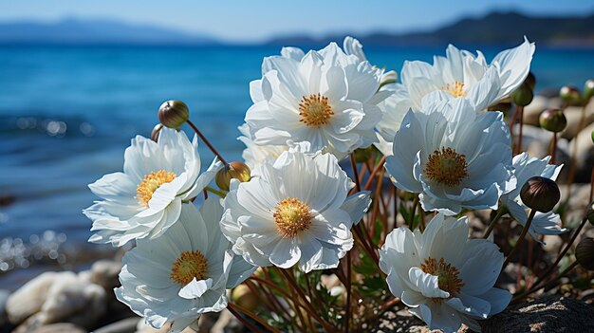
To grasp the white anemone flower seen at (x=293, y=213), the gripper must open about 7.3 cm.
The white anemone flower seen at (x=293, y=213) sits 47.8 cm from the camera.
